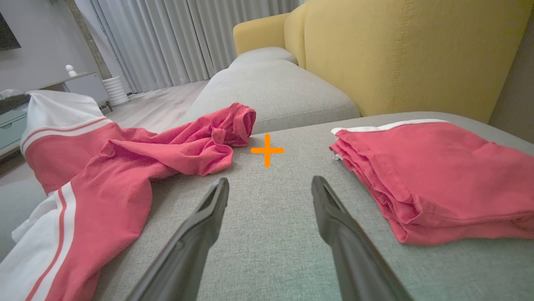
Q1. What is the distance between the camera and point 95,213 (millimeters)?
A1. Looks like 200 mm.

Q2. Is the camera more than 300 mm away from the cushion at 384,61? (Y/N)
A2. Y

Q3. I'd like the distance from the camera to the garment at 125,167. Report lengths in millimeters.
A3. Approximately 252 mm.

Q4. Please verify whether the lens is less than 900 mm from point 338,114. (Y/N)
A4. Y

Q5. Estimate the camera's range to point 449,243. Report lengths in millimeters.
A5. Roughly 152 mm.

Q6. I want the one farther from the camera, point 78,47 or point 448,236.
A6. Point 78,47 is further.

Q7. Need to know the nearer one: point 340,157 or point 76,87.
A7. It's point 340,157.

